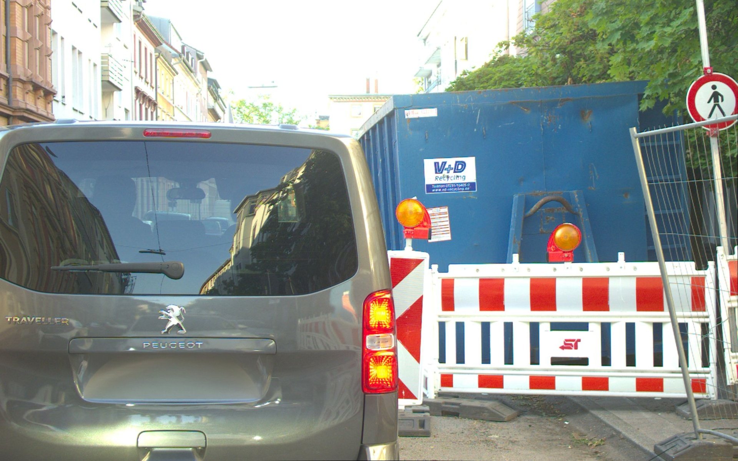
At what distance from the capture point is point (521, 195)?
11386 mm

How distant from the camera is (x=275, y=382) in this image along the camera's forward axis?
5017mm

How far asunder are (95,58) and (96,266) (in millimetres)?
41023

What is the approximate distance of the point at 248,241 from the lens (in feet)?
16.6

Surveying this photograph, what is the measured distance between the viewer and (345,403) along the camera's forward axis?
506cm

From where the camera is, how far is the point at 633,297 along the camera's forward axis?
9630 mm

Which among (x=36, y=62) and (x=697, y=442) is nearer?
(x=697, y=442)

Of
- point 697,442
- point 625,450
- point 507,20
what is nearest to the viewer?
point 697,442

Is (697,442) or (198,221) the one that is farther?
(697,442)

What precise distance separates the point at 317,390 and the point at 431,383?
4.42m

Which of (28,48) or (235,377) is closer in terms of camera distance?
(235,377)

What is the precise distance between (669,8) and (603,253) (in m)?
2.13

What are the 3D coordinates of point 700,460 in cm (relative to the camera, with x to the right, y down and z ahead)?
(193, 135, 761)

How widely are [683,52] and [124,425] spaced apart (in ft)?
26.5

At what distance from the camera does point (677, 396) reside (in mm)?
9464

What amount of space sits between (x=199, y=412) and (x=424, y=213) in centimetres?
643

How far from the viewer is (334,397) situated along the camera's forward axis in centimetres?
504

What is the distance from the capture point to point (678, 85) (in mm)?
11083

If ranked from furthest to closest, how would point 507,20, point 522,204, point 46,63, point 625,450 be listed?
point 507,20 > point 46,63 > point 522,204 > point 625,450

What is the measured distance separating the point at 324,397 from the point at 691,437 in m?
4.50

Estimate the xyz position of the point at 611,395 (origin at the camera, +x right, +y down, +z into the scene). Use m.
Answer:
(1.80, 1.24, 9.66)

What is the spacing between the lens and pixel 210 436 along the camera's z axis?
197 inches

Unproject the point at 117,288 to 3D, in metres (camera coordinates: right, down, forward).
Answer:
(-0.95, 0.24, 5.01)
